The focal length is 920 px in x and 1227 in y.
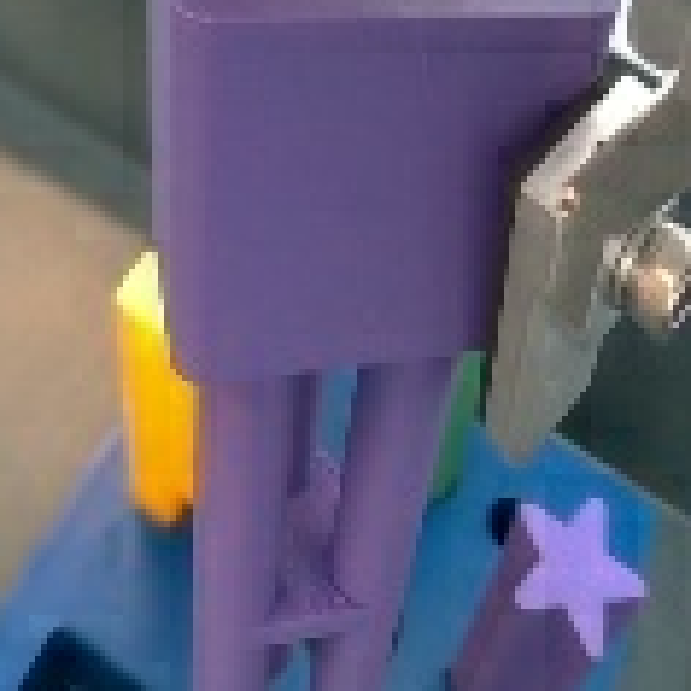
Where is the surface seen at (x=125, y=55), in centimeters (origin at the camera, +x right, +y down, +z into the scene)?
(-12.4, -12.2, 52.2)

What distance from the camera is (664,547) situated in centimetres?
47.4

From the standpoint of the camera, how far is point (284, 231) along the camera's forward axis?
0.407ft

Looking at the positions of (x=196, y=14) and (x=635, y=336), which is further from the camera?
(x=635, y=336)

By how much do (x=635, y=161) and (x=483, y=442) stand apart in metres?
0.321

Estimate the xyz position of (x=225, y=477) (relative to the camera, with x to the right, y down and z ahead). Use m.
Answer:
(-0.020, 0.017, 0.152)

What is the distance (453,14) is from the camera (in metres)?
0.114

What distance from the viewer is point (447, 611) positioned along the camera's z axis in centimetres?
38.4

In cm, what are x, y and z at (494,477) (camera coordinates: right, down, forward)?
(6.9, 4.6, 41.9)

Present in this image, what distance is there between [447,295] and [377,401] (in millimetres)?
27

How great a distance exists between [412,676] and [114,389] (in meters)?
0.198

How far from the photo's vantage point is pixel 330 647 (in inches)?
7.24

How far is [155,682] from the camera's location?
0.352 metres

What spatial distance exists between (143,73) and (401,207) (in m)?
0.426

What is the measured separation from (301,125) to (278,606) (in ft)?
0.271

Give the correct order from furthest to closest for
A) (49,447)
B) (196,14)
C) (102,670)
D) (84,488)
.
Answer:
(49,447), (84,488), (102,670), (196,14)

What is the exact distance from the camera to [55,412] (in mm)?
460

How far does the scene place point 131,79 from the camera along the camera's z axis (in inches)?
20.67

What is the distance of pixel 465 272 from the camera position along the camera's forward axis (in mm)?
132

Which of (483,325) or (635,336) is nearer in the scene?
(483,325)

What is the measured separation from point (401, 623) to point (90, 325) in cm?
21.5

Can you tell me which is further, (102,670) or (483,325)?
(102,670)

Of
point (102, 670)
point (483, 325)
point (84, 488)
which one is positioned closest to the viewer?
point (483, 325)
